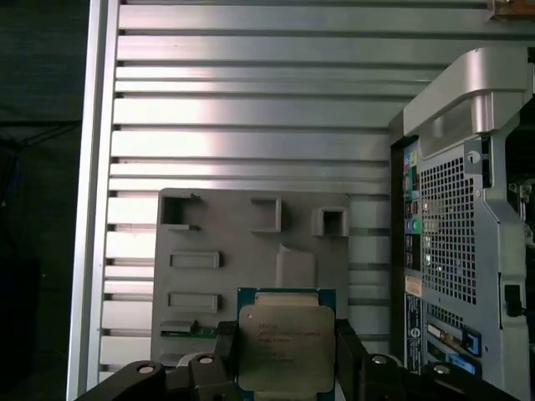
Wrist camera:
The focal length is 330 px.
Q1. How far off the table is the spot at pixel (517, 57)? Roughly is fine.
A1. It's 17 cm up.

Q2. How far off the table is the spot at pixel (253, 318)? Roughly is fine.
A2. It's 23 cm up.

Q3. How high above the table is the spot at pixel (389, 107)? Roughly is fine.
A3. It's 0 cm up.

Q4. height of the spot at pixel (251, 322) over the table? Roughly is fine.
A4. Its height is 23 cm.

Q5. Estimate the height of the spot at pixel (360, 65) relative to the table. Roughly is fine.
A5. Its height is 0 cm.

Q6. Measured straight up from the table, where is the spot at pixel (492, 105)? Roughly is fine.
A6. It's 17 cm up.

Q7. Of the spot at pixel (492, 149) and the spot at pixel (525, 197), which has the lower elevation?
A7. The spot at pixel (525, 197) is lower.

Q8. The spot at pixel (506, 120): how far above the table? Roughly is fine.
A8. It's 17 cm up.

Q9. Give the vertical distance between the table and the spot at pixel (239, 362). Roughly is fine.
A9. Its height is 23 cm.

